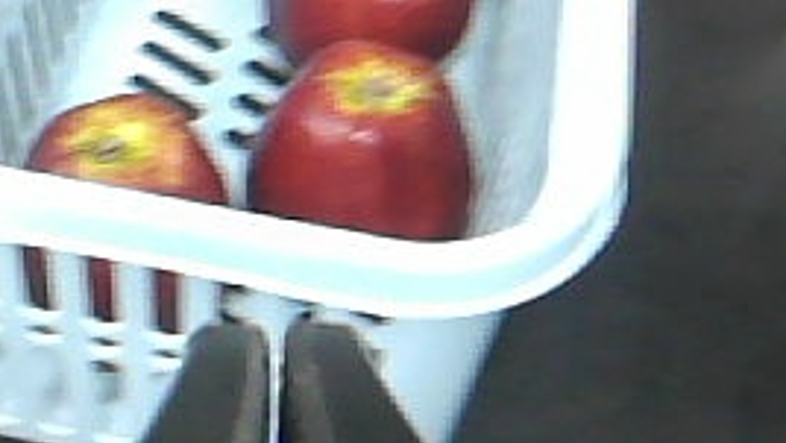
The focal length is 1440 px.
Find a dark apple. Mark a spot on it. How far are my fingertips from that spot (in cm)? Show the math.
Where the fingertips would meet: pixel (294, 433), depth ≈ 12.0 cm
Dark apple: pixel (359, 145), depth ≈ 41.1 cm
Ahead = object depth - fingertip depth = 41.1 - 12.0 = 29.1 cm
Right of the fingertips ≈ 1.9 cm
Down from the fingertips ≈ -1.0 cm
Straight-line distance = √(ahead² + right² + down²) = √(29.1² + 1.9² + (-1.0)²) = 29.2 cm
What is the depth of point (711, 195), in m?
0.504
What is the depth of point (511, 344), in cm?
45.3
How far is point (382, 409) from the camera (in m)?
0.098
